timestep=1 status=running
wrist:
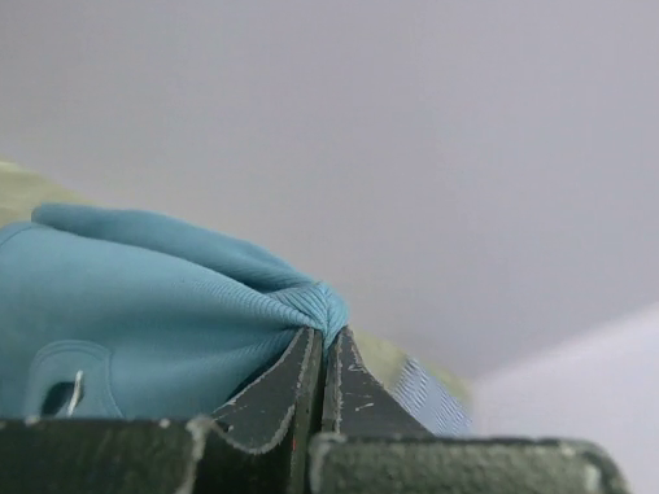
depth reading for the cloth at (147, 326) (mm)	162
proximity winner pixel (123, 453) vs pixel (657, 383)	pixel (123, 453)
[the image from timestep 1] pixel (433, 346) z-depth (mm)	999
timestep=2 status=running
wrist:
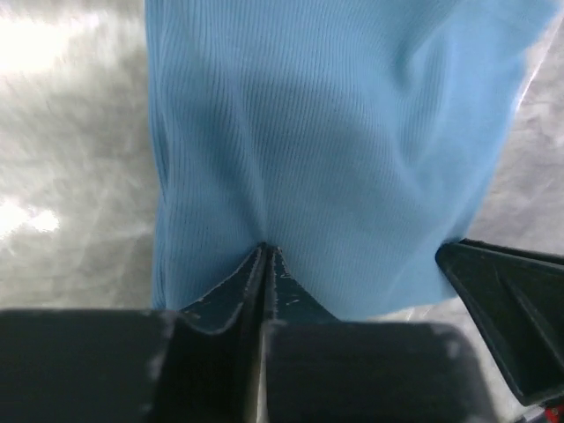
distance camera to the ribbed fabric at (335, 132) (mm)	145
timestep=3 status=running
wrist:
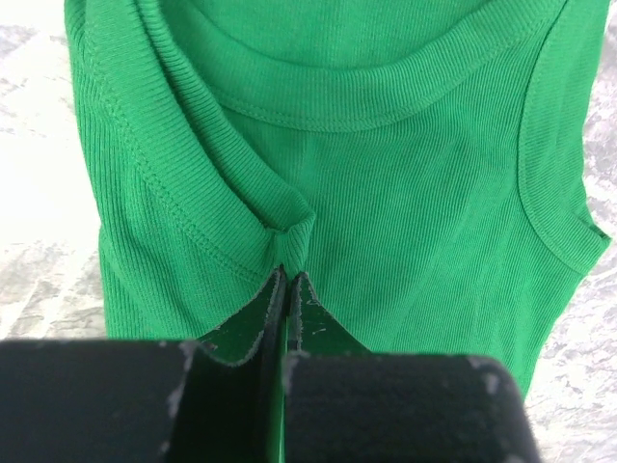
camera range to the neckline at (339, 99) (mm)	160
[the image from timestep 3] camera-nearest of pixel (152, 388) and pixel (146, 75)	pixel (152, 388)
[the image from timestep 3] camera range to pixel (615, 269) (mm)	255
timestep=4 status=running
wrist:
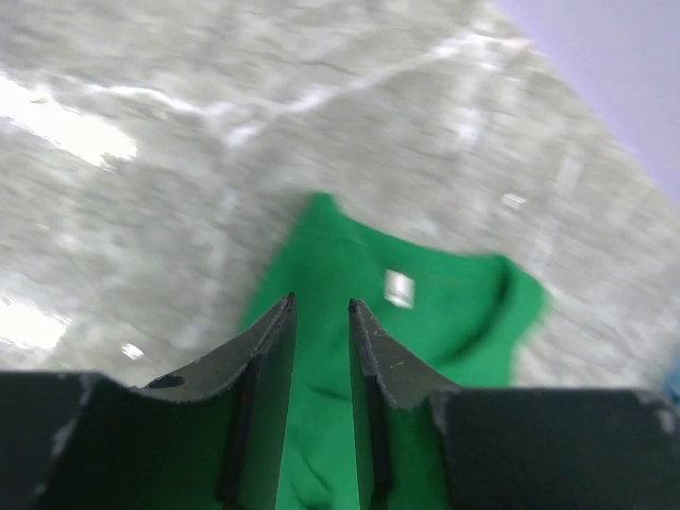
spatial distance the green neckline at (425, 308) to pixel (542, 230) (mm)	114
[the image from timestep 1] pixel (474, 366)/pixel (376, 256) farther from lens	pixel (474, 366)
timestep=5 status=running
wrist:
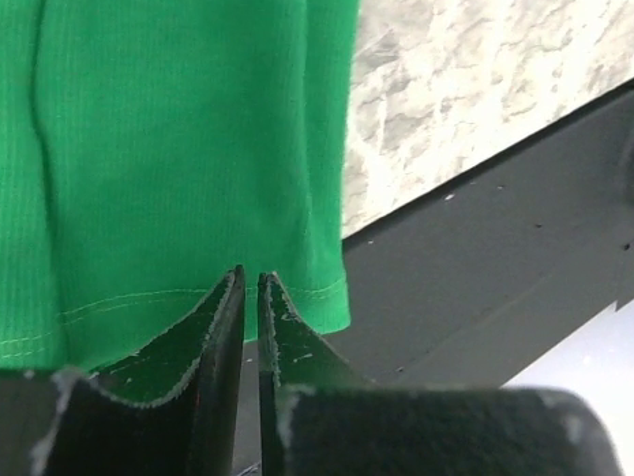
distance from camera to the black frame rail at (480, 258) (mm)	225
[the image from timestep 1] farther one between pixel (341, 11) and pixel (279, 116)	pixel (279, 116)
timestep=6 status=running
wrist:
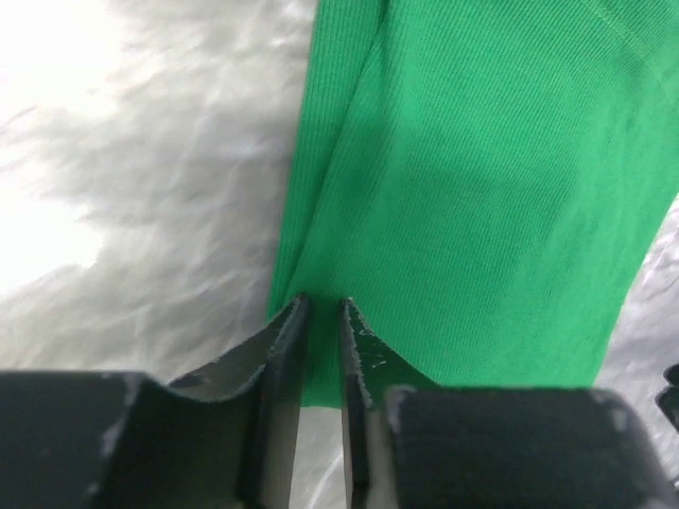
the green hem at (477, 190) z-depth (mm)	169
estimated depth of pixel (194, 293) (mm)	137
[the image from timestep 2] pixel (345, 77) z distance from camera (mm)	140
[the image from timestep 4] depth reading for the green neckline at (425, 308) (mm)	267
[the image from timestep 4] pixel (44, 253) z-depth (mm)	181
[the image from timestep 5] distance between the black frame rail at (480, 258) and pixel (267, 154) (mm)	117
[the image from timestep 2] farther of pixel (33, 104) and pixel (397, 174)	pixel (397, 174)
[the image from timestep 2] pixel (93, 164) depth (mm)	115
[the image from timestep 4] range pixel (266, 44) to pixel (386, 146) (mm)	83
